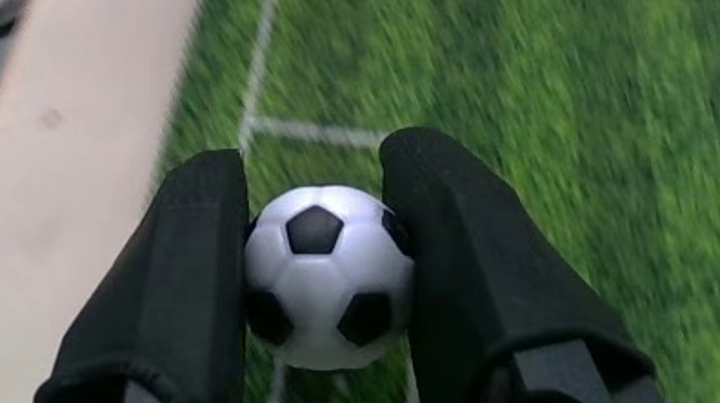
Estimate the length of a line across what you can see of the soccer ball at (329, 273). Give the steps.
Physical size: about 2.1 cm
Endpoints: (329, 186), (329, 371)
Apparent size = 371 - 186 = 185 px
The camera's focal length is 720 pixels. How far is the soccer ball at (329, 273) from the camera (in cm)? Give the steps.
Distance from the camera = focal length * physical size / apparent size = 720 * 2.1 / 185 = 8.2 cm
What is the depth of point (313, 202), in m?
0.085
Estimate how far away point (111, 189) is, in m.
0.120
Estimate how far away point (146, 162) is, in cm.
12.3
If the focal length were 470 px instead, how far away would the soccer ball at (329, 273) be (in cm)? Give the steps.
Distance from the camera = focal length * physical size / apparent size = 470 * 2.1 / 185 = 5.3 cm
